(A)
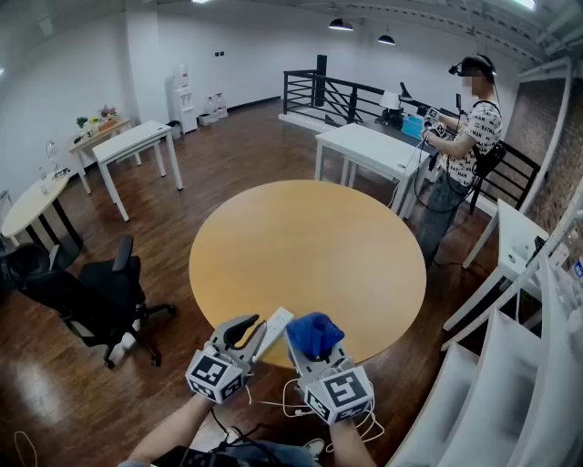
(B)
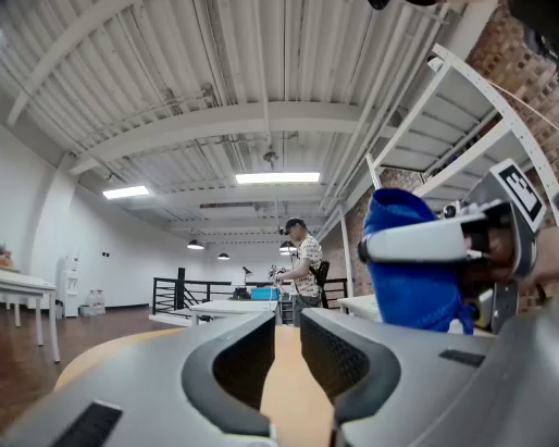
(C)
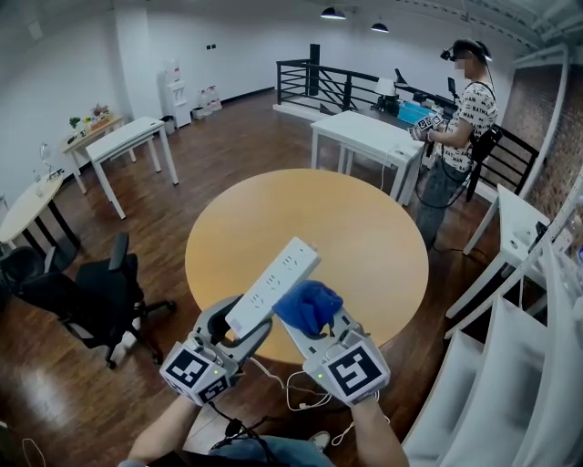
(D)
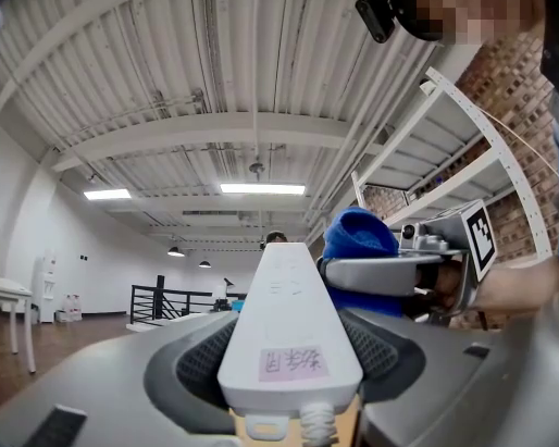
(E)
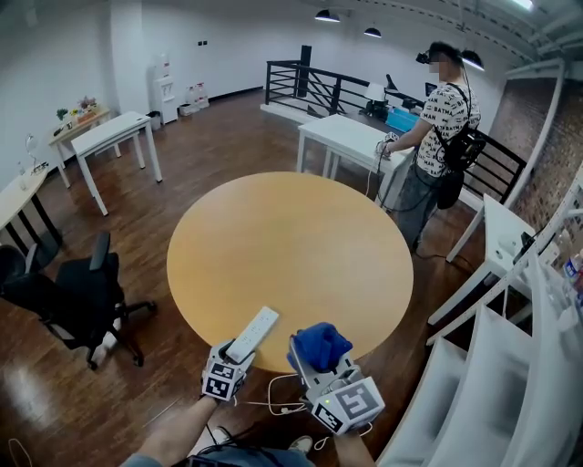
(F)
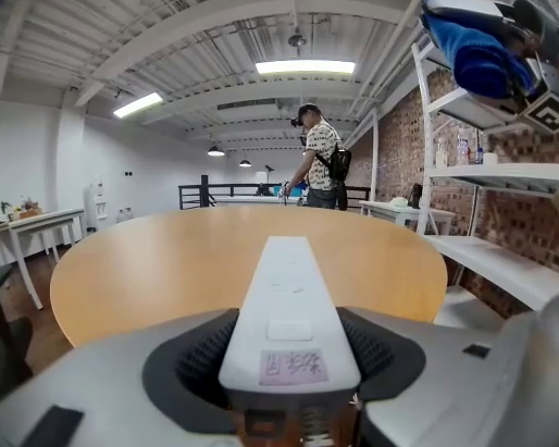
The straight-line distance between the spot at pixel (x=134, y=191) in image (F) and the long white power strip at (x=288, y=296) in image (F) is 4.18 m.
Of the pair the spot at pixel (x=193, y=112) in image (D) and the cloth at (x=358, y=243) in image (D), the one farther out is the spot at pixel (x=193, y=112) in image (D).
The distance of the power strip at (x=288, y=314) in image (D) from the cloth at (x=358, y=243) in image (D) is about 0.07 m.
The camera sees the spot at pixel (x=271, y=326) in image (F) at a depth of 0.07 m.
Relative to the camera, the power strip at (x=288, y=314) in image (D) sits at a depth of 0.09 m.
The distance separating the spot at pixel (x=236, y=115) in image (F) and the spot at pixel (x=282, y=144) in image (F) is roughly 1.45 m.
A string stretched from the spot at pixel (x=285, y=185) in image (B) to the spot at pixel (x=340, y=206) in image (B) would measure 1.25 m.
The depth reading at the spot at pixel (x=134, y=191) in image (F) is 2.80 m.
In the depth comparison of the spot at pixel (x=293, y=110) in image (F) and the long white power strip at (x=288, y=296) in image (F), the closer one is the long white power strip at (x=288, y=296) in image (F).
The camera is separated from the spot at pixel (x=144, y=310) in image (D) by 2.37 m.
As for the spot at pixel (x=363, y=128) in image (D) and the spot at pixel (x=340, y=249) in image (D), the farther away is the spot at pixel (x=363, y=128) in image (D).
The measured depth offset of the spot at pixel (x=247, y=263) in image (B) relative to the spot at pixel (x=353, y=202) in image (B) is 1.30 m.
